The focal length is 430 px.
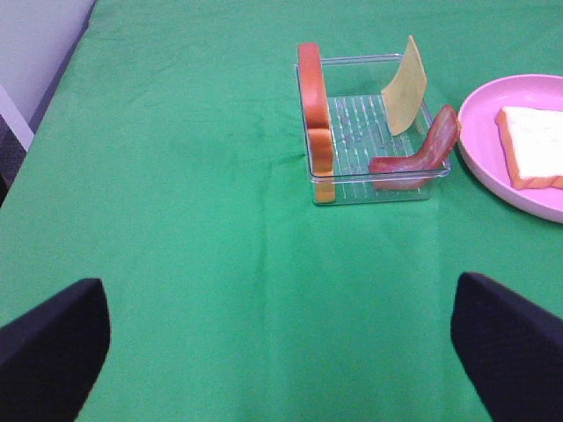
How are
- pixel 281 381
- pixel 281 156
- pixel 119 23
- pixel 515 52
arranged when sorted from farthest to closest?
pixel 119 23
pixel 515 52
pixel 281 156
pixel 281 381

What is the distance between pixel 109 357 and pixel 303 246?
18.9cm

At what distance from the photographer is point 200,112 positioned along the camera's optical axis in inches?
21.44

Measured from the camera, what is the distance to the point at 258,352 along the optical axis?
353mm

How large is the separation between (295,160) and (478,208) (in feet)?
0.641

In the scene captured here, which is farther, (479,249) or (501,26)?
(501,26)

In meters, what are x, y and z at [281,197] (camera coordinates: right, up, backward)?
(0.001, -0.006, -0.454)

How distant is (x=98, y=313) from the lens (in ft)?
0.372

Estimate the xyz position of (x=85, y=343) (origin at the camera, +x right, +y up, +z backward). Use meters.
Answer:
(-0.047, -0.037, -0.107)

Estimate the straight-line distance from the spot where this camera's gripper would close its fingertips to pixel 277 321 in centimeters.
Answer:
26.0

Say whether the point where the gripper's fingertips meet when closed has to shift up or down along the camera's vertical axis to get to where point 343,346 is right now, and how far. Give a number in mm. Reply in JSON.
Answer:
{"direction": "down", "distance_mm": 94}

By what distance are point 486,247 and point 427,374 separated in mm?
138

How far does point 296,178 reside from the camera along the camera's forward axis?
0.469 meters

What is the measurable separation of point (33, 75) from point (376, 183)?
480 millimetres

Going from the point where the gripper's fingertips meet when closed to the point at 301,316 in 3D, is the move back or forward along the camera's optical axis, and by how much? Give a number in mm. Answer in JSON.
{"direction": "forward", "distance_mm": 250}

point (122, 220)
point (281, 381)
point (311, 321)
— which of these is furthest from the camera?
point (122, 220)

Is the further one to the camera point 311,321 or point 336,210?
point 336,210

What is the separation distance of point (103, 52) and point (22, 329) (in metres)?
0.627

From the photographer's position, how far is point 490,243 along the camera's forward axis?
41.0 centimetres

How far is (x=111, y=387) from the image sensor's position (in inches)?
13.39

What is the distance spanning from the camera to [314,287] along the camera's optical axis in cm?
38.7

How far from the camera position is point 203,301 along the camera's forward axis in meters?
0.383

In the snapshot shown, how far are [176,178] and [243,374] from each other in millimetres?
224

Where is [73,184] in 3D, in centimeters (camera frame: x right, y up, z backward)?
(-22.4, 0.8, -47.5)

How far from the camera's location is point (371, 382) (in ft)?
1.101

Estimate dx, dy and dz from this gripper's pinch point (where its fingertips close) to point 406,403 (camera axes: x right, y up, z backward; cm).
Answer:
(9.5, -12.6, -20.5)

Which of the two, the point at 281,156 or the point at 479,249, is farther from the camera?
the point at 281,156
